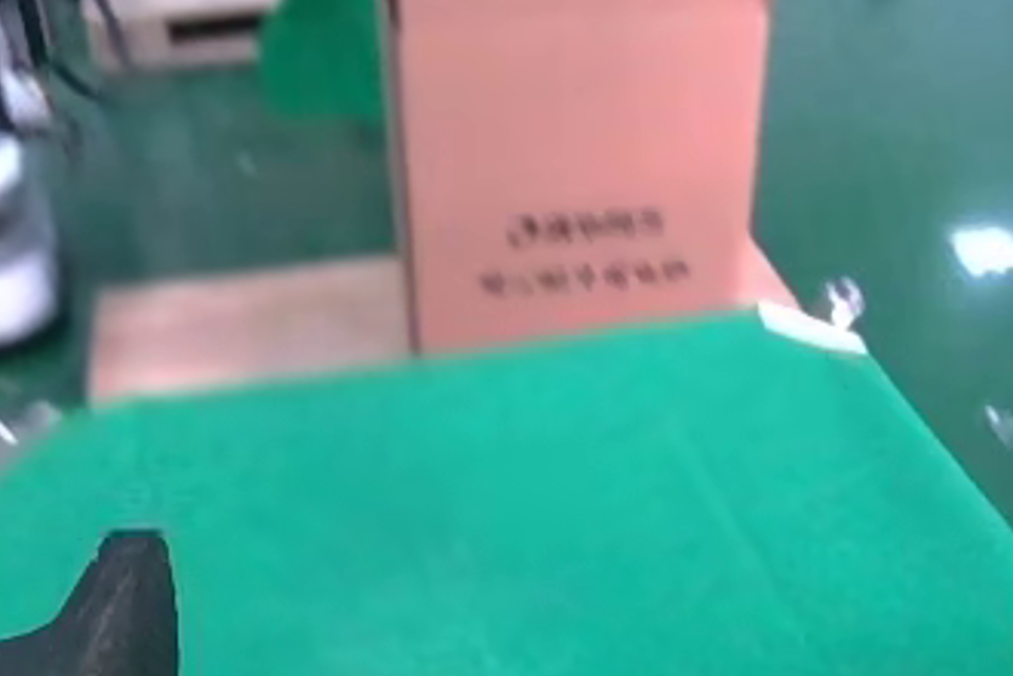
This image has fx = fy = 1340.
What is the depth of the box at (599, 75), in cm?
147.5
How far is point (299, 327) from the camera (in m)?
2.153
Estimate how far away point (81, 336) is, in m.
2.215
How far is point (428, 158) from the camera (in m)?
1.438
